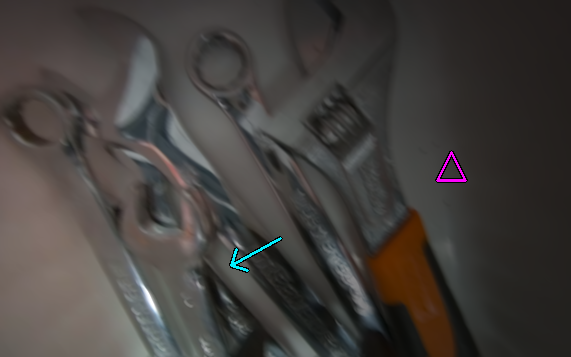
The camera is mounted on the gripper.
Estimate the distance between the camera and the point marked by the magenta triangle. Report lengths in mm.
Around 104 millimeters.
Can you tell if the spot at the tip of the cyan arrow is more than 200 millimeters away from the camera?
No.
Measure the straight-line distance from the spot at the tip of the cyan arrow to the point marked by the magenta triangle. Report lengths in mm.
Roughly 92 millimeters in a straight line.
